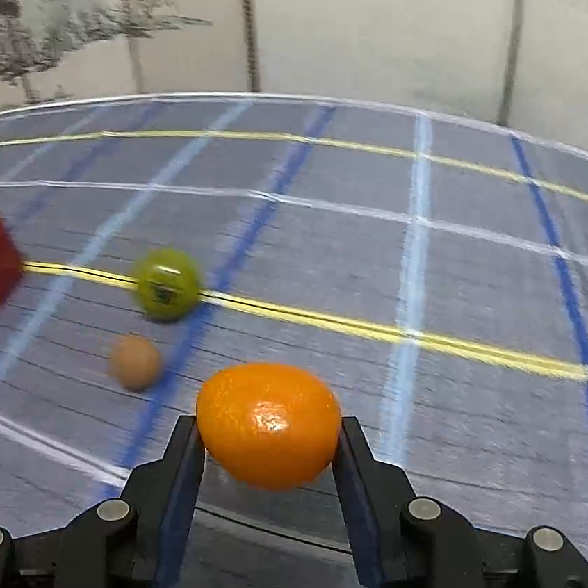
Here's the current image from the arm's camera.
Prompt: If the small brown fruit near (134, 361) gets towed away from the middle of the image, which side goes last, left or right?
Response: right

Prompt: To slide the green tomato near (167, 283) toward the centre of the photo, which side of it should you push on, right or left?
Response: left

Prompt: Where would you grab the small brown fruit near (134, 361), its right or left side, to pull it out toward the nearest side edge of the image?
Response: left

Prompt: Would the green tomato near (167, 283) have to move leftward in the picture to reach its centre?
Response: no

